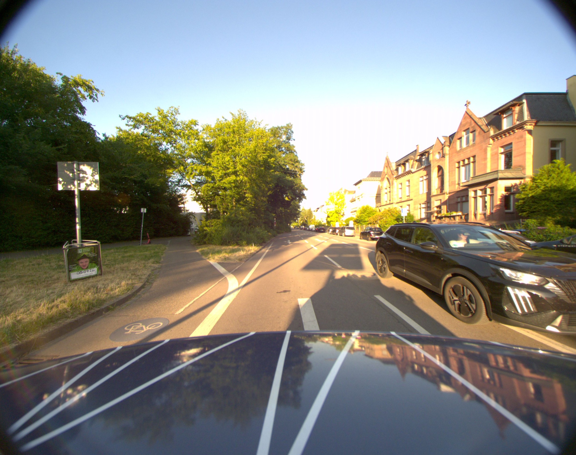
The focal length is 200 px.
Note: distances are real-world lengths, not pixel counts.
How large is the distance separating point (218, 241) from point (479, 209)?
942 inches

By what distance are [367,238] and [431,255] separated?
1880 centimetres

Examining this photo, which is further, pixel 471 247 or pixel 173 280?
pixel 173 280

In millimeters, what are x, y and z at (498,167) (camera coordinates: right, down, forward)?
(20076, -5979, 19374)

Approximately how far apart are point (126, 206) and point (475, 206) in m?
33.4

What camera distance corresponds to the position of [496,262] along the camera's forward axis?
126 inches

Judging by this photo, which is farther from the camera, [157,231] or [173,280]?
[157,231]

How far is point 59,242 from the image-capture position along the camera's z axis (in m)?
14.1

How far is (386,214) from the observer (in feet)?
106

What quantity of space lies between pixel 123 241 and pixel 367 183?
5134cm

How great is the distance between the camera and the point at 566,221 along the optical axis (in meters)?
13.9

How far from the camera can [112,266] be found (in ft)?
26.3

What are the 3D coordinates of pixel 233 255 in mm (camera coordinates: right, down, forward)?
(-3053, 1430, 11186)

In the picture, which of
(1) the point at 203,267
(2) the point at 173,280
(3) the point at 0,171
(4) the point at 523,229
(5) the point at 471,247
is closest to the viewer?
(5) the point at 471,247

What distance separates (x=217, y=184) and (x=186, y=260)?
8.51 meters

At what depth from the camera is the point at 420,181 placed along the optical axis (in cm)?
3081

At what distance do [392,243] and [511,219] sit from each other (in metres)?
20.5

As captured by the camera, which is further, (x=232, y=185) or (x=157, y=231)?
(x=157, y=231)

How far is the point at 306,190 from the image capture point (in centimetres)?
2962

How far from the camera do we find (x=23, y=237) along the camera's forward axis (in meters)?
12.2

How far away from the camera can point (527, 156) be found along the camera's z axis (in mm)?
17194

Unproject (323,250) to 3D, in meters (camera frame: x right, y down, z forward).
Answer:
(2.23, 1.36, 13.26)

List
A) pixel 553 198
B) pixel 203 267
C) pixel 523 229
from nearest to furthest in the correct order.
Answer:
pixel 203 267 < pixel 523 229 < pixel 553 198
